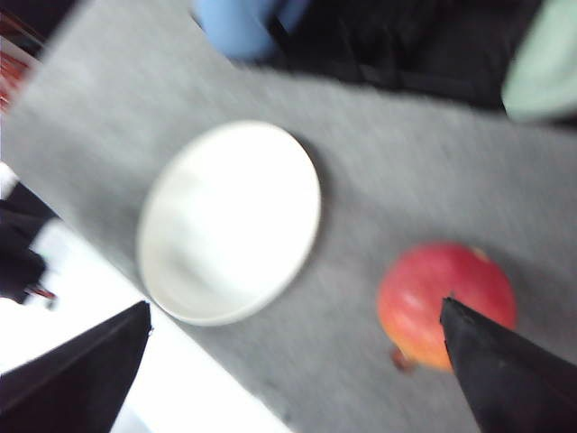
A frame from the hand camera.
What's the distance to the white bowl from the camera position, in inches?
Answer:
Estimated at 16.2 inches.
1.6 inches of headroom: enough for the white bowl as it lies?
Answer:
Yes.
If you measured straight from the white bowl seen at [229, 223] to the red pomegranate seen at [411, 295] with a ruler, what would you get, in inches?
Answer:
They're about 8.7 inches apart.
